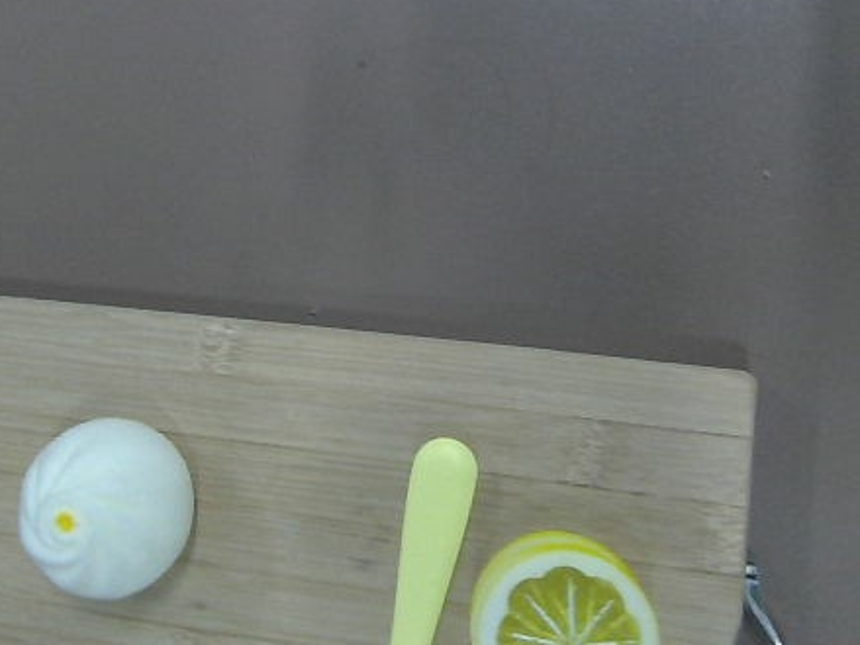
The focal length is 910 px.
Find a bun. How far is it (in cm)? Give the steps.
Position in the image: (108, 510)
Edge pixels: (106, 418), (106, 600)
Apparent span = 600 - 418 = 182 px
True span ≈ 6.0 cm
Depth = focal length × true span / apparent span = 910 × 6.0 / 182 = 30.0 cm
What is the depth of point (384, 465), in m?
0.31
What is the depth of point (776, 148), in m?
0.32
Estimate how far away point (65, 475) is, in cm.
29.8
